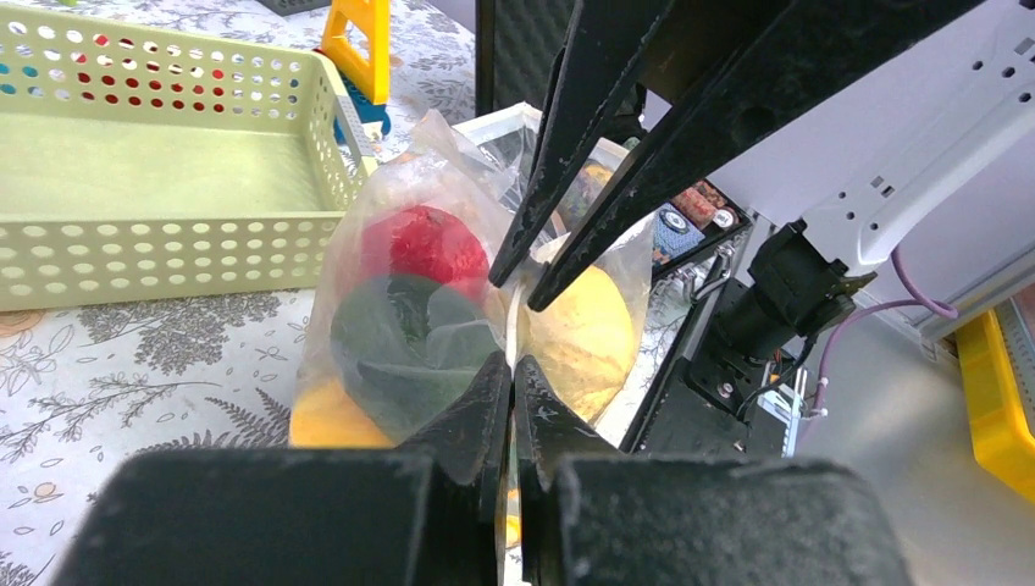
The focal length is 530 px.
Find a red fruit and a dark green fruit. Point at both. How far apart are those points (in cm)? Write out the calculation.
Red fruit: pixel (419, 243), depth ≈ 17.3 cm
Dark green fruit: pixel (415, 344), depth ≈ 16.8 cm
Gap across the image ≈ 3.3 cm
Depth gap = 17.3 − 16.8 = 0.5 cm
Straight-line distance = √(gap across the image² + depth gap²) = √(3.3² + 0.5²) = 3.3 cm
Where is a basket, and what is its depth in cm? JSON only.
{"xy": [177, 188], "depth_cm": 40.8}
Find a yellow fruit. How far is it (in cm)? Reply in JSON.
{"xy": [336, 430], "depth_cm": 19.3}
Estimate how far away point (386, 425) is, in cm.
17.7
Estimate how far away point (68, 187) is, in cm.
37.2
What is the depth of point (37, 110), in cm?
39.6
